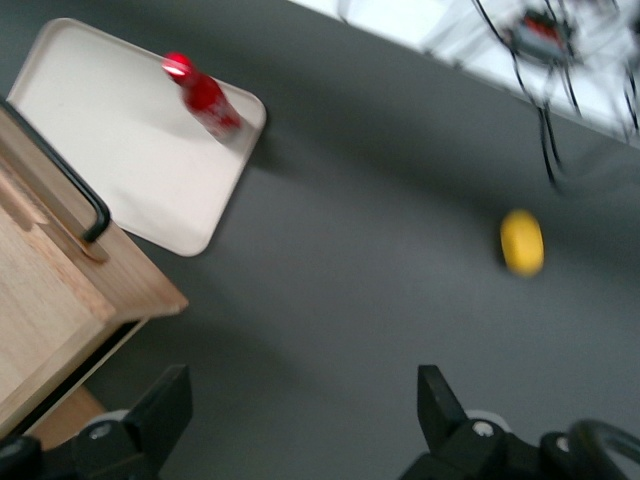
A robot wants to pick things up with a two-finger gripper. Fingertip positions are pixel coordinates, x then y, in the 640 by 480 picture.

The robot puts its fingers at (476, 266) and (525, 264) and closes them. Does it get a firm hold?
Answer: No

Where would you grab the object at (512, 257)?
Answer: [[488, 234], [545, 248]]

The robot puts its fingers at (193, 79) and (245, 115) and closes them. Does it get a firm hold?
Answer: No

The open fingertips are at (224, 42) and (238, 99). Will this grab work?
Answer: No

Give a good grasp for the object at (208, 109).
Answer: [[183, 109], [198, 49]]

